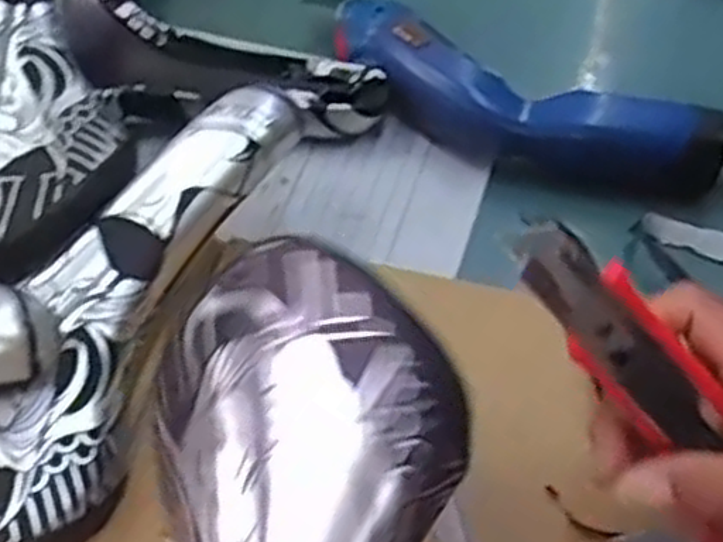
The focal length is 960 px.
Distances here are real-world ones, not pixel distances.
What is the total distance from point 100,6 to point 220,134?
0.16 meters

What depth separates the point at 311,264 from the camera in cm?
32.8

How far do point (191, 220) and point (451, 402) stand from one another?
175 millimetres

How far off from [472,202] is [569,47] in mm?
451

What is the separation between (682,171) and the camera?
1.611 ft

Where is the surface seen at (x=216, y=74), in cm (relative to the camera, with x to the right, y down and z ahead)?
(-8.0, -10.9, 52.6)

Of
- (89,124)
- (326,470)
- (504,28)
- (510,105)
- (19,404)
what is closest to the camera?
(326,470)

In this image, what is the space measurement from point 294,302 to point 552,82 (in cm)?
65.5

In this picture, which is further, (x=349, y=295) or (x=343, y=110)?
(x=343, y=110)

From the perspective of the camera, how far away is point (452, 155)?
52.3cm

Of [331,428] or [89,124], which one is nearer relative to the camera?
[331,428]

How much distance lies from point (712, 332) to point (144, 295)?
0.23 m

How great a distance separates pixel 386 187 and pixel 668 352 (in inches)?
8.97

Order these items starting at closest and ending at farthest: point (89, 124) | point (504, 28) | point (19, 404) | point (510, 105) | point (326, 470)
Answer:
point (326, 470)
point (19, 404)
point (89, 124)
point (510, 105)
point (504, 28)

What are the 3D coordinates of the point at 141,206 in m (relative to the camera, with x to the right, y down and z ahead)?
(-0.098, -0.029, 0.428)

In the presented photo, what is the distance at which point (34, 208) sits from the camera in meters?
0.41

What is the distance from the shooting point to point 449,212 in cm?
49.7

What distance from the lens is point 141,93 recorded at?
50.9 centimetres

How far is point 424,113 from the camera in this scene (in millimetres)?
519

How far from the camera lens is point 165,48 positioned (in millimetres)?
531

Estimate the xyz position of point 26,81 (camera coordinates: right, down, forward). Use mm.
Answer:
(-160, -91, 456)

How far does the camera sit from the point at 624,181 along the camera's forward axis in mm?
495
